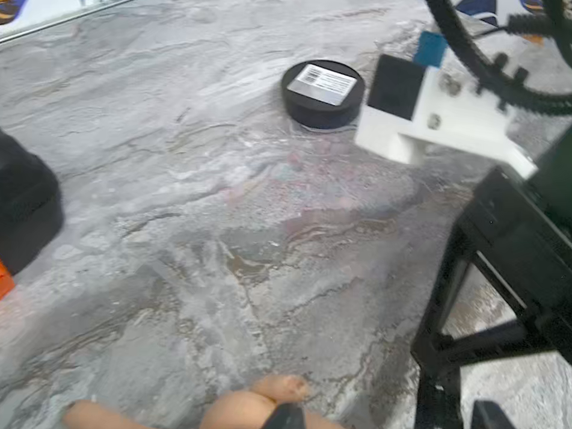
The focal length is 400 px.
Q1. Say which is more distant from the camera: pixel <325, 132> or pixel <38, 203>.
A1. pixel <325, 132>

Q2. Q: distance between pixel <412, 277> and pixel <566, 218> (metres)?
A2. 0.158 m

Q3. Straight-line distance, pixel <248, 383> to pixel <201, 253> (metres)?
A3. 0.095 m

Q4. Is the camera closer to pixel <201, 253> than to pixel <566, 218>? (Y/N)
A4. N

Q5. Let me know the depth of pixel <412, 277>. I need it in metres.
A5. 0.279 m

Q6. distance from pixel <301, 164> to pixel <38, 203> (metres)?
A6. 0.176 m

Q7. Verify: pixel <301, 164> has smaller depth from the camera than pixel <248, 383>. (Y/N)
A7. N

